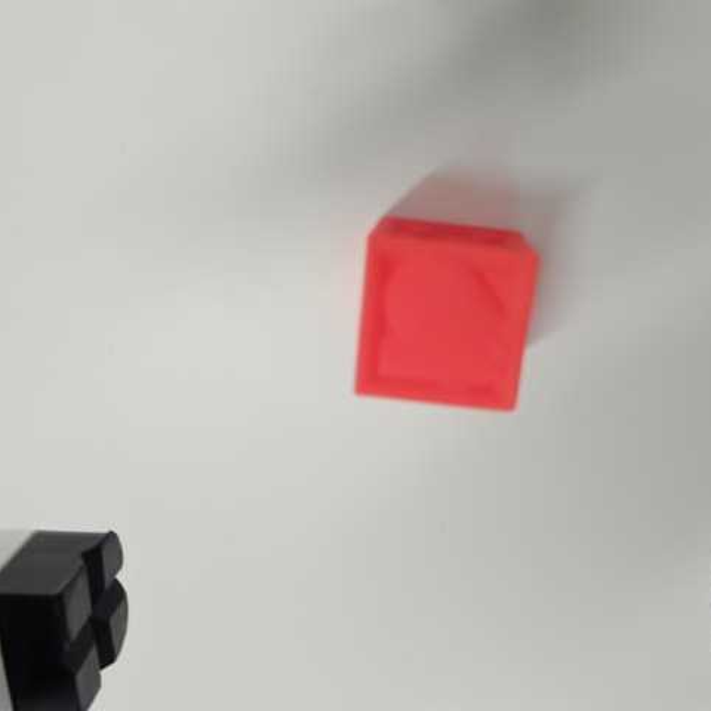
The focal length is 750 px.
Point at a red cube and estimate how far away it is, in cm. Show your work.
Position in the image: (449, 288)
Edge pixels: (363, 304), (528, 322)
Span in pixels = sqrt((528 - 363)^2 + (322 - 304)^2) = 166 px
Physical span ≈ 5.3 cm
Distance = focal length * physical span / span in pixels = 750 * 5.3 / 166 = 23.9 cm
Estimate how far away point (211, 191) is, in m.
0.278
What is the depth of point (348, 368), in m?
0.299
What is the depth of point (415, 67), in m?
0.264
